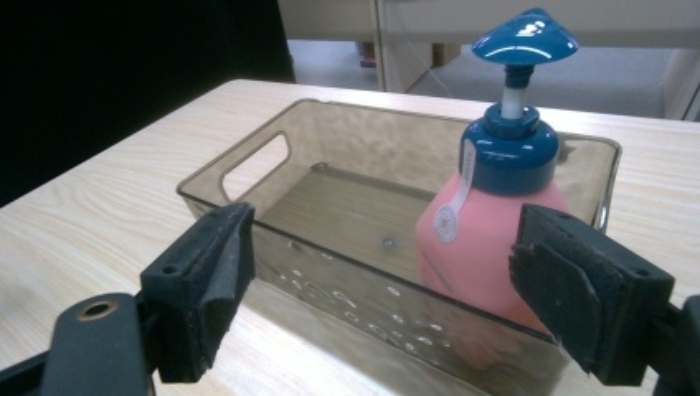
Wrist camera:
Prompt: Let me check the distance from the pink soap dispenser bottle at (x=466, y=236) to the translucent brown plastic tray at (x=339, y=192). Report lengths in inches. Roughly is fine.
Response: Roughly 8in in a straight line.

